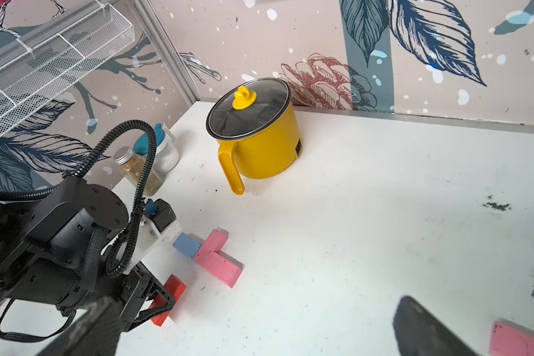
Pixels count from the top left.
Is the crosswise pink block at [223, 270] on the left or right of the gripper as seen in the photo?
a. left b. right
a
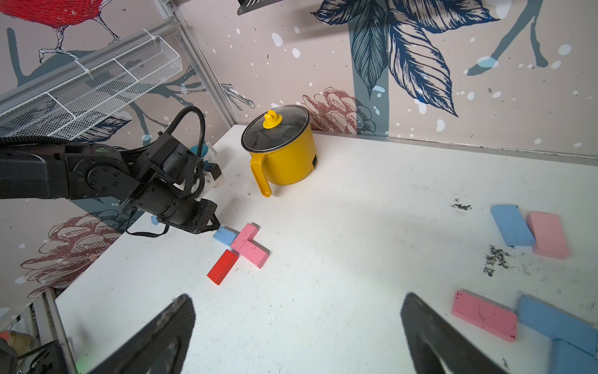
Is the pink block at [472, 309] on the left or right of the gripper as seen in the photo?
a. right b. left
a
